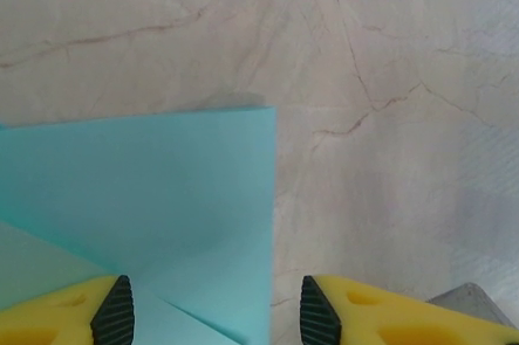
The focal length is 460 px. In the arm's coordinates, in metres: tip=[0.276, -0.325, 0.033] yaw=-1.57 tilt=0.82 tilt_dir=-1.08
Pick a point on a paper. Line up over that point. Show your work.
Paper: at (159, 200)
Spot straight below the gripper: (169, 276)
Gap right in the image ≈ -0.002 m
Gap up in the image ≈ 0.019 m
Image right, in the arm's axes = (cos(yaw), sin(yaw)) = (cos(-1.57), sin(-1.57)) = (0.001, -1.000)
Image up, in the arm's axes = (-sin(yaw), cos(yaw)) = (1.000, 0.001)
Move = gap right · image right + gap up · image up = -0.002 · (0.001, -1.000) + 0.019 · (1.000, 0.001) = (0.019, 0.002) m
New position = tip + move = (0.276, -0.325) + (0.019, 0.002) = (0.295, -0.323) m
Distance to move = √(0.019² + 0.002²) = 0.019 m
Lined up before moving (within 0.02 m)? 0.019 < 0.02, so yes
